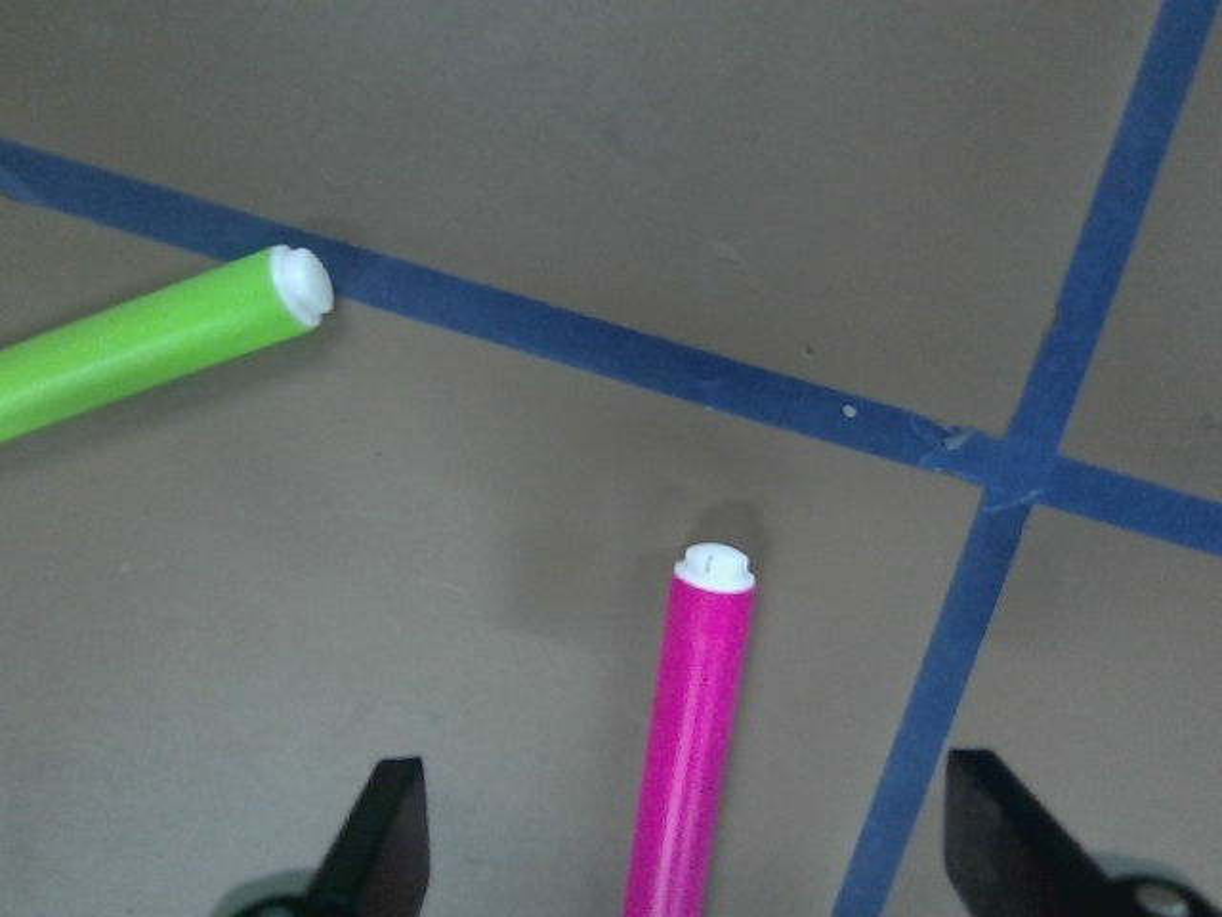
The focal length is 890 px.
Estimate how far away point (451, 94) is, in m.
0.161
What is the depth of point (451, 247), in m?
0.165
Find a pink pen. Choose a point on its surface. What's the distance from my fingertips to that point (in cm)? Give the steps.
Where the fingertips would meet: pixel (680, 778), depth ~ 16.0 cm
Pink pen: pixel (707, 639), depth ~ 16.1 cm
Forward = object depth - fingertip depth = 16.1 - 16.0 = 0.1 cm
Right of the fingertips ~ 0.5 cm
Down from the fingertips ~ -2.5 cm
Straight-line distance = sqrt(forward**2 + right**2 + down**2) = sqrt(0.1**2 + 0.5**2 + (-2.5)**2) = 2.6 cm
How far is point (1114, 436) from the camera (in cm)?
16.6
